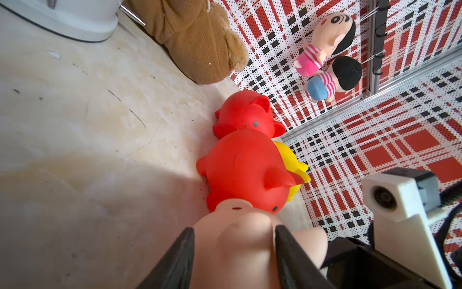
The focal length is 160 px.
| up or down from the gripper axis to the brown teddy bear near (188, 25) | up |
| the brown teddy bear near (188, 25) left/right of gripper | left |
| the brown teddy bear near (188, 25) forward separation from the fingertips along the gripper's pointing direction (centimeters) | 21.1 |
